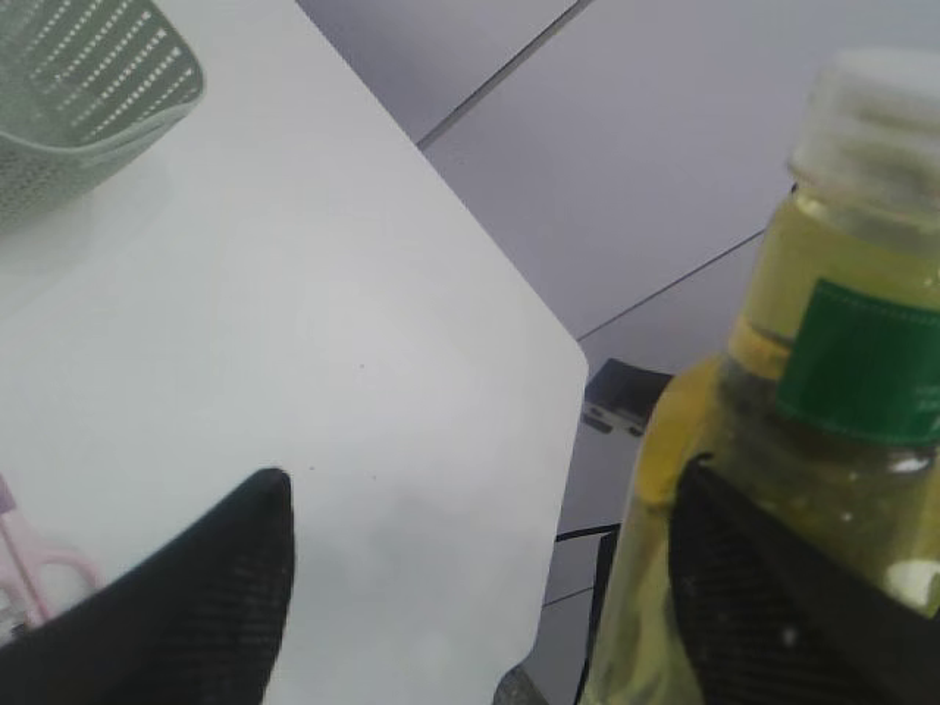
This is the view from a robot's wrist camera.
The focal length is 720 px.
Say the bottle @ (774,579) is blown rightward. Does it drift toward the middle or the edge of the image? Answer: the edge
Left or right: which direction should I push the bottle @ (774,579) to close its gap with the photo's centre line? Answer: left
